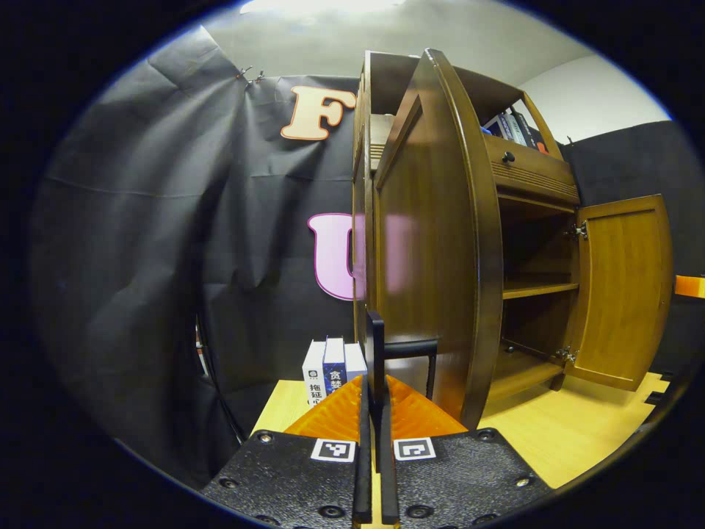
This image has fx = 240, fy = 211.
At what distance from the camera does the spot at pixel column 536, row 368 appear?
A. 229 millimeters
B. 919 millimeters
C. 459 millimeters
C
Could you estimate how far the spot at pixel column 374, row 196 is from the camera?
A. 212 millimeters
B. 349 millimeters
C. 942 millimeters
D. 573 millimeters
B
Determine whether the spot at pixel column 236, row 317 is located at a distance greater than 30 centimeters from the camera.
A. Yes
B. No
A
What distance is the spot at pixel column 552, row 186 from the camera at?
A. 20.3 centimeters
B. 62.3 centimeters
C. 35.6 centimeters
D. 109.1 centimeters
C
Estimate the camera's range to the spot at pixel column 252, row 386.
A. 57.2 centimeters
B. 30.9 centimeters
A
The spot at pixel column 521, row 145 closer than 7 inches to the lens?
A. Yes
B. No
B
